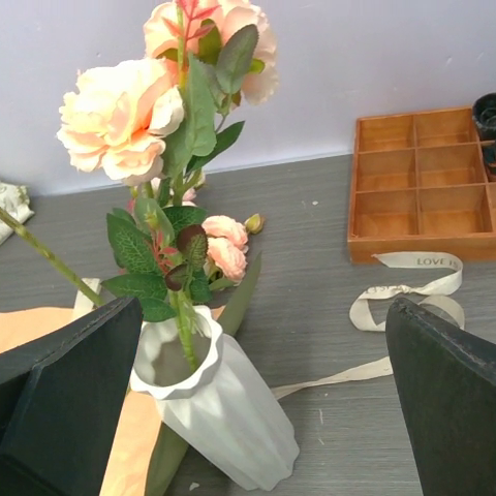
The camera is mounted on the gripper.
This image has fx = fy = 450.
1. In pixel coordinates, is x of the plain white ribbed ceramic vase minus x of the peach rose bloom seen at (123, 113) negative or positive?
positive
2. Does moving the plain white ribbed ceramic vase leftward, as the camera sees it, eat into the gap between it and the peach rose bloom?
yes
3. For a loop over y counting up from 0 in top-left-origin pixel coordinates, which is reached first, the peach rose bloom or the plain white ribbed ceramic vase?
the peach rose bloom
